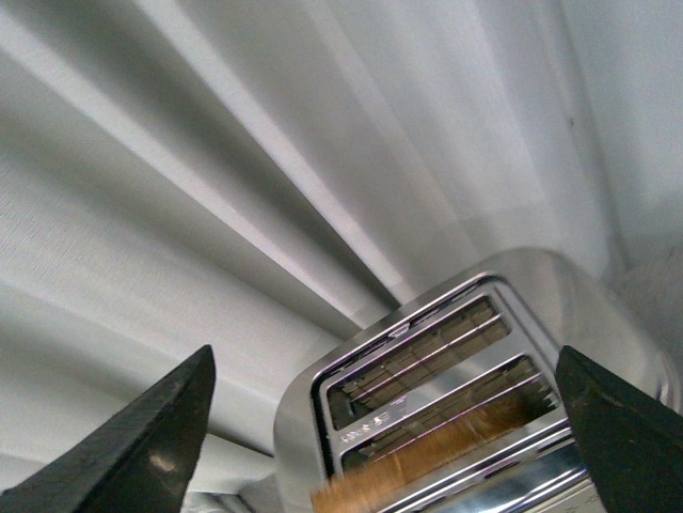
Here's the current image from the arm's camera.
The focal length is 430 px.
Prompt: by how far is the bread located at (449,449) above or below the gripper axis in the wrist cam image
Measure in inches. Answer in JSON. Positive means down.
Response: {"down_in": 5.7}

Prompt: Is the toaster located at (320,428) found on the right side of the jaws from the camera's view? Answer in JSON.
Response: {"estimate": false}

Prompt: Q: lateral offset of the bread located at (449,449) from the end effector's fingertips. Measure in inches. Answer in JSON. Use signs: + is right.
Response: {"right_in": 2.1}

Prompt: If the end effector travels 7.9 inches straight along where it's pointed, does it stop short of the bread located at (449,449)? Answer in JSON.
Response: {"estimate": false}

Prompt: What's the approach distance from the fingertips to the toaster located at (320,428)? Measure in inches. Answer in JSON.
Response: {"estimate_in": 5.0}

